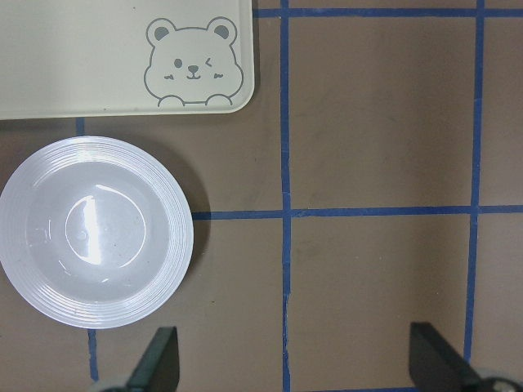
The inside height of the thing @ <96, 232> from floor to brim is 26 millimeters.
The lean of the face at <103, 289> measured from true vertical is 62 deg.
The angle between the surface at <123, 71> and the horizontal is 0 deg.
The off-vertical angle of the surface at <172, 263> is 81 deg.
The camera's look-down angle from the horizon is 84 deg.
